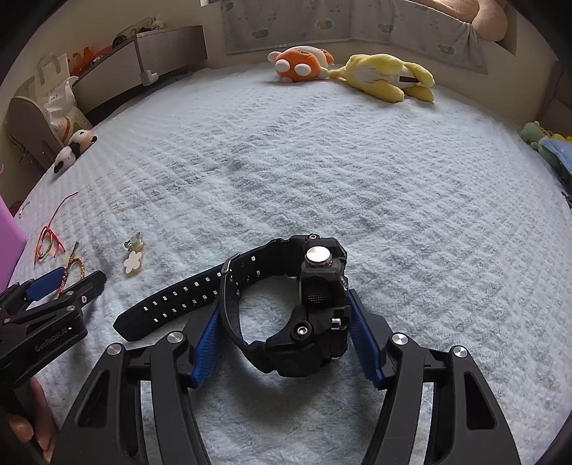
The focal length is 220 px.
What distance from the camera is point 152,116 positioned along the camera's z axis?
359 millimetres

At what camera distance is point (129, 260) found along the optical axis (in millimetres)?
136

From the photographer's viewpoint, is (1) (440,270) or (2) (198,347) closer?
(2) (198,347)

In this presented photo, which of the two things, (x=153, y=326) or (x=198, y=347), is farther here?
(x=153, y=326)

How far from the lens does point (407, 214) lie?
0.151 metres

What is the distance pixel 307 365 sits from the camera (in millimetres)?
80

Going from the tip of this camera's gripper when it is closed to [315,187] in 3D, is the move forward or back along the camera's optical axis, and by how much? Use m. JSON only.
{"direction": "forward", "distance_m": 0.041}

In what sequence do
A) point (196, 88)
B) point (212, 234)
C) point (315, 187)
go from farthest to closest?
point (196, 88) > point (315, 187) > point (212, 234)

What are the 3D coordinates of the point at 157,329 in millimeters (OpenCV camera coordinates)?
(-76, 50, 106)

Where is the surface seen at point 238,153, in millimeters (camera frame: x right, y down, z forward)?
(-49, -92, 208)

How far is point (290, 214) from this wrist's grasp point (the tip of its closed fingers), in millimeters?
63

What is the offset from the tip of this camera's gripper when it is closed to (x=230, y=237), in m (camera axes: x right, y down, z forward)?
(-0.039, -0.041, 0.016)

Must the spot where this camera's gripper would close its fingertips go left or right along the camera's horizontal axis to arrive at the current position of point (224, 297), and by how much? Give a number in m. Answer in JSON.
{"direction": "left", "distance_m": 0.030}

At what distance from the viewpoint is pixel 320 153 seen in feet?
0.663

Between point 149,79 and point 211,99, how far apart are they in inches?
16.07

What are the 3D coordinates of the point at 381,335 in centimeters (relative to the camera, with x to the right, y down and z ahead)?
(3.8, 3.6, 7.7)

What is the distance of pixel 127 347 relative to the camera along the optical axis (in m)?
0.096

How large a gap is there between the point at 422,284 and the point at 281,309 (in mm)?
87

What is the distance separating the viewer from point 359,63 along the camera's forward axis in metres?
0.321

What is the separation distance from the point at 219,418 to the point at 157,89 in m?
0.973

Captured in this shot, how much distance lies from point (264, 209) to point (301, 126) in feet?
0.495

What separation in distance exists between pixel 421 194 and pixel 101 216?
314 millimetres

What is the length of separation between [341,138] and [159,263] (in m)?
0.218

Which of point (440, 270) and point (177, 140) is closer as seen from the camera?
point (440, 270)

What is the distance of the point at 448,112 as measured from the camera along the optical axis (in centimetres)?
35.4

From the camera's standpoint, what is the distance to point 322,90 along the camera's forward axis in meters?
0.356

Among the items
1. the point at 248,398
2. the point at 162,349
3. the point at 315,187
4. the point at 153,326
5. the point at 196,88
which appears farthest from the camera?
the point at 196,88
